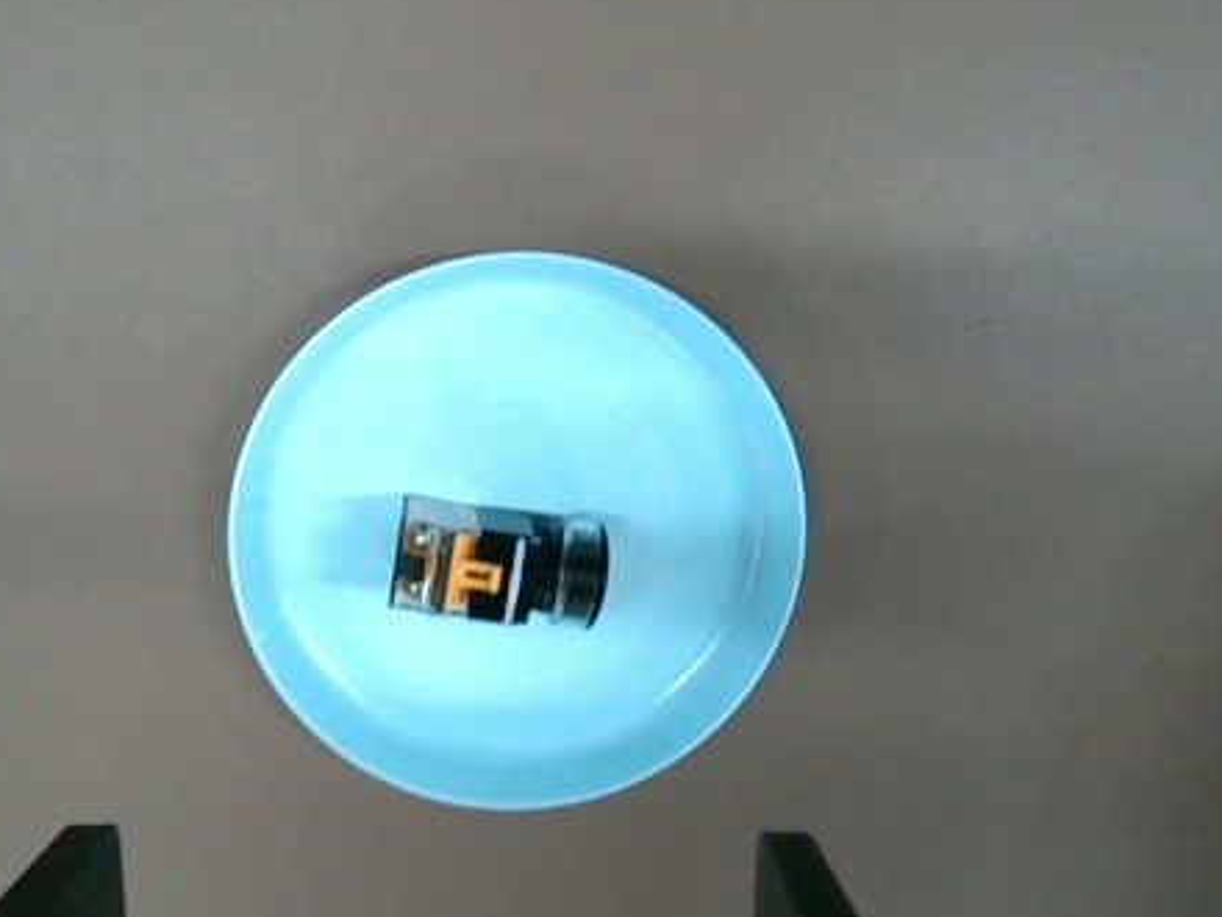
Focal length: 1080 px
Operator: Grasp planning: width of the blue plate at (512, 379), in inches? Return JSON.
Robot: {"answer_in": 7}
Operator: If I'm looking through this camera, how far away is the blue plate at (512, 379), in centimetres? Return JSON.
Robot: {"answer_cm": 35}
